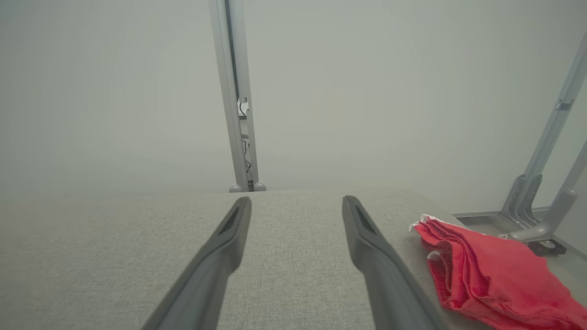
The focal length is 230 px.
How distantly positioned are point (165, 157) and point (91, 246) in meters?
0.421

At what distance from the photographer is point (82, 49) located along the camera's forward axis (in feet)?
1.675

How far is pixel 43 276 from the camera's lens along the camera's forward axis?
232 millimetres

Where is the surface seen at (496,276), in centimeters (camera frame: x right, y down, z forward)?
(15.8, 7.2, 17.0)

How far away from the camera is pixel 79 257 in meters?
0.259

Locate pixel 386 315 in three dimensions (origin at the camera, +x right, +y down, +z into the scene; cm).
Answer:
(2.5, 3.6, 6.1)

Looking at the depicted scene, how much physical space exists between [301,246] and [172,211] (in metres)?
0.219

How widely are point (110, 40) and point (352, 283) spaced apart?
28.12 inches

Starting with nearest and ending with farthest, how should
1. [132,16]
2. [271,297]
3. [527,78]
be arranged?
[271,297] < [132,16] < [527,78]

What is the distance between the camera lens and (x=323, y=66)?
586 mm

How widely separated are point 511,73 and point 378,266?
88.2 centimetres

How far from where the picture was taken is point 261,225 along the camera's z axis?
31.8cm

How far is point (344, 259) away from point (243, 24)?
1.869ft

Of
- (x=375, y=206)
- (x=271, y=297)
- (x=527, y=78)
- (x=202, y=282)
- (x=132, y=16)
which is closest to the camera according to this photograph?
(x=202, y=282)

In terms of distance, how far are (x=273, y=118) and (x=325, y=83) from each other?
6.71 inches

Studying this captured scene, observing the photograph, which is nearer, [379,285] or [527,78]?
[379,285]

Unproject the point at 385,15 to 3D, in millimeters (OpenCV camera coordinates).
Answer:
(224, -410, 541)

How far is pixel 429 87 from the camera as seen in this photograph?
627 mm

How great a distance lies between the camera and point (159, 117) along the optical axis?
60.1 centimetres

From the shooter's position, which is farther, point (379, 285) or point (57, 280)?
point (57, 280)

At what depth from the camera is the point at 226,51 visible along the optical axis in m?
0.554

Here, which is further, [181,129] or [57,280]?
[181,129]

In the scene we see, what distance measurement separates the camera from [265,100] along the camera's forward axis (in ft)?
2.024
